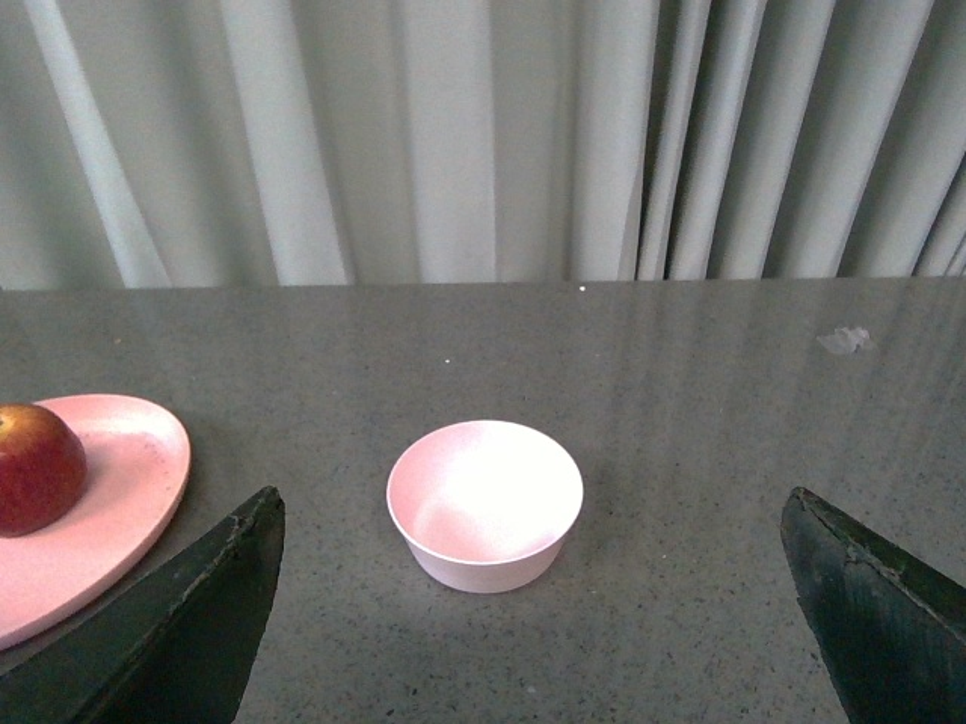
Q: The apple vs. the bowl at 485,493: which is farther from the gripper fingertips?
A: the apple
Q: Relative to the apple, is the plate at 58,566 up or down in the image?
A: down
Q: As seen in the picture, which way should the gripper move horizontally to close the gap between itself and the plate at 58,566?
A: left
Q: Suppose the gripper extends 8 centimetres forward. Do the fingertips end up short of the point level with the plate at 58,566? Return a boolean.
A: true
